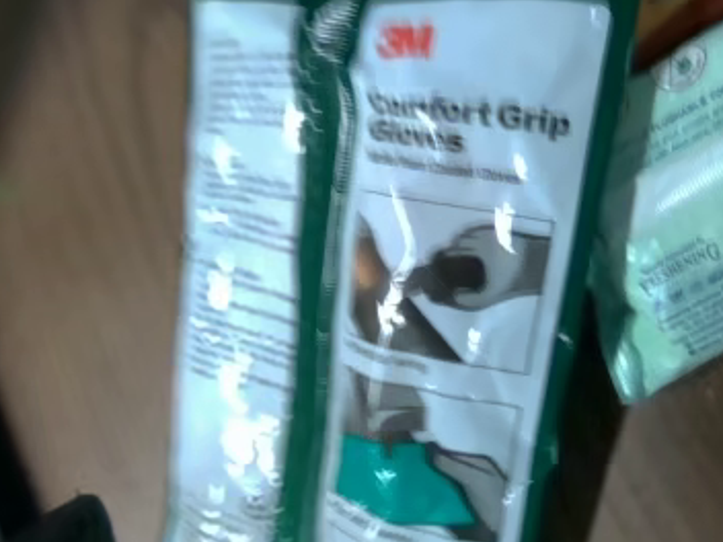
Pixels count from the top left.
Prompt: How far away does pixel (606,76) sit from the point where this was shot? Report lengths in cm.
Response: 14.4 cm

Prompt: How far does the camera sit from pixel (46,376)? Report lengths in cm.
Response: 30.1 cm

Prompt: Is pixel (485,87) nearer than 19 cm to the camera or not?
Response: yes

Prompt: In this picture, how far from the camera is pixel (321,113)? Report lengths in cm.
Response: 17.7 cm

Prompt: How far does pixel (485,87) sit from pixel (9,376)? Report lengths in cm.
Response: 26.3 cm

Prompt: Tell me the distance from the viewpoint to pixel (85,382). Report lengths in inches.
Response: 11.3 in

